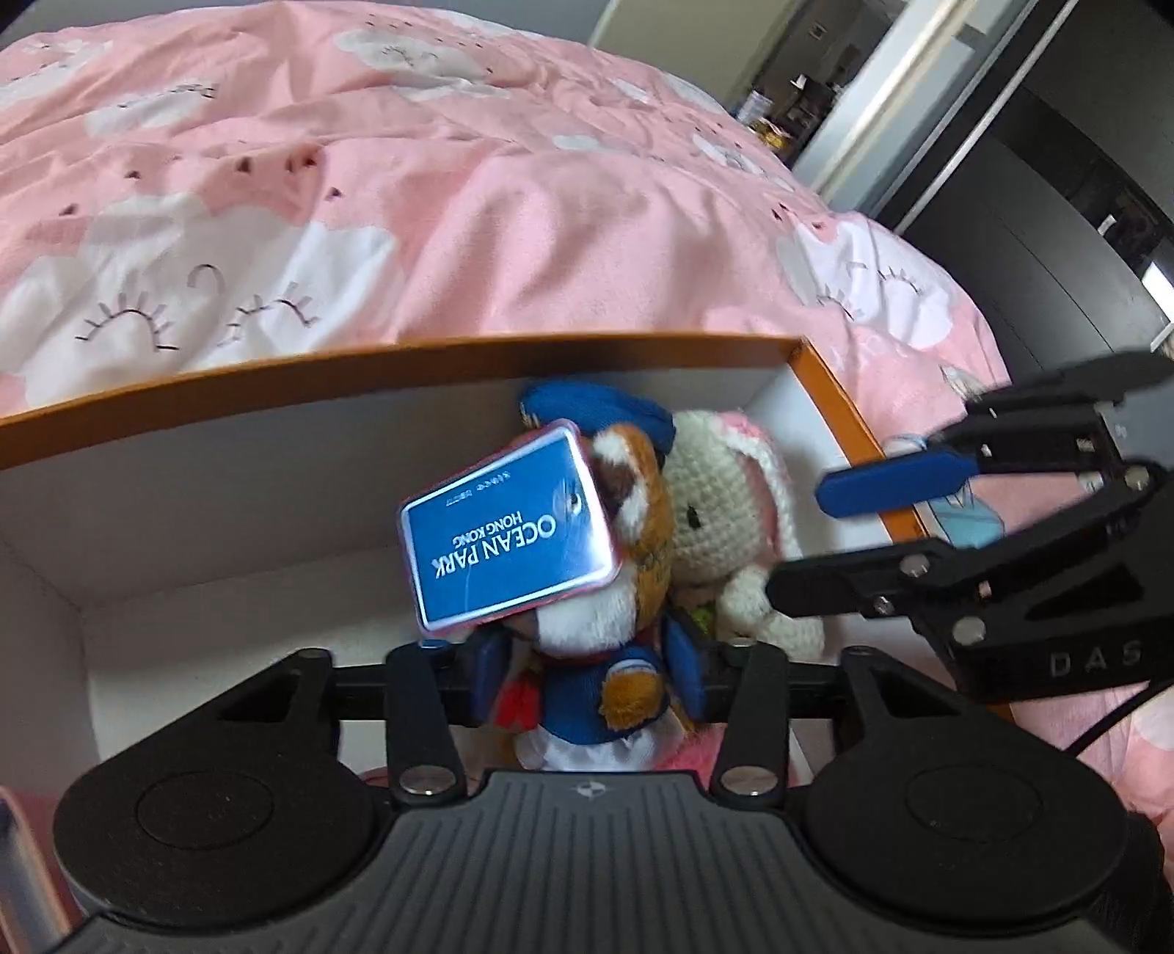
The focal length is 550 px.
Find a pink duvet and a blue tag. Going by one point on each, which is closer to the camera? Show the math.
Pink duvet: pixel (238, 183), depth ≈ 23.5 cm
Blue tag: pixel (515, 534), depth ≈ 12.6 cm
Comparison: 12.6 < 23.5
Closer to the camera: blue tag
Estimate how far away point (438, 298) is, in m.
0.259
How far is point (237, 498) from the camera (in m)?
0.142
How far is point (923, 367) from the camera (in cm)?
28.1
